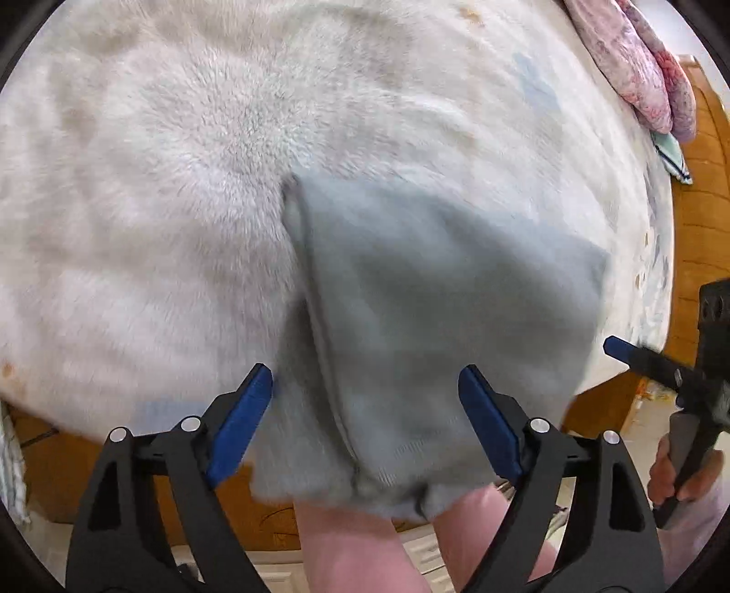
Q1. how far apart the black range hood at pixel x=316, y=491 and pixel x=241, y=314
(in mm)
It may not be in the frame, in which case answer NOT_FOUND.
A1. NOT_FOUND

Q2. camera to the bed at pixel x=159, y=183 distance pls
(in mm)
It may not be in the frame, in which case answer NOT_FOUND.
A2. 105 mm.

Q3. What is the distance between the camera and pixel x=421, y=374 in mm?
A3. 142 mm.

Q4. What depth does the camera see pixel x=480, y=116 at in mm?
A4. 161 mm.

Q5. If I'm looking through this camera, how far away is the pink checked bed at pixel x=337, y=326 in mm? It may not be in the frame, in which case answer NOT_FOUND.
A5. NOT_FOUND

